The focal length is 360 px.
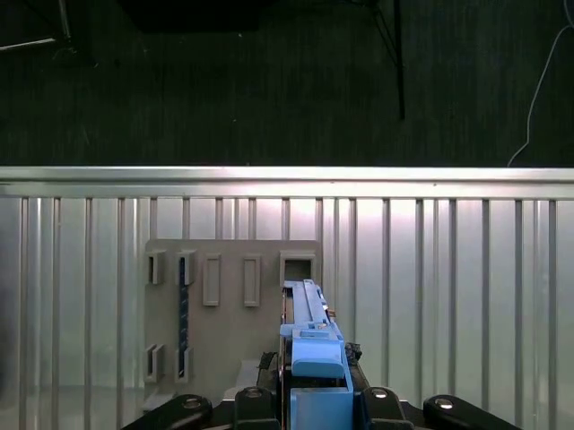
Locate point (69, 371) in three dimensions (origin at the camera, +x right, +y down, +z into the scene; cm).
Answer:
(-26.3, 18.4, 42.3)

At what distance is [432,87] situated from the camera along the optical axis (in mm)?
1249

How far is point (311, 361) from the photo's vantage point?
119 millimetres

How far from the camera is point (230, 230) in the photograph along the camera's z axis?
1.385ft

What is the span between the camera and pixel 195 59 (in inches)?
49.17

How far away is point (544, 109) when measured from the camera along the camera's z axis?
1.249 m

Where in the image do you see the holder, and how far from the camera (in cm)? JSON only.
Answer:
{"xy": [225, 305], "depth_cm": 41.1}

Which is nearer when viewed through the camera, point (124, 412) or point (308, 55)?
point (124, 412)

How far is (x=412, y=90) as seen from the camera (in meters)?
1.248

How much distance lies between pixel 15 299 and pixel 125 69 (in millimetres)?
1069

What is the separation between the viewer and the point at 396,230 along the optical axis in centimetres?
42.1

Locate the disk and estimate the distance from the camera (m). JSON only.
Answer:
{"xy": [309, 327], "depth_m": 0.152}

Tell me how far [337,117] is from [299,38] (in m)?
0.317

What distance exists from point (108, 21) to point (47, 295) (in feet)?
3.933

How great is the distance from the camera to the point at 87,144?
125.3 centimetres

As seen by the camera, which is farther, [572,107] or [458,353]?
[572,107]

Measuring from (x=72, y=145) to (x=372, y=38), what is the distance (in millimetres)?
1137

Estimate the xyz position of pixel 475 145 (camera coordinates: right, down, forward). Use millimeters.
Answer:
(667, -260, 1245)
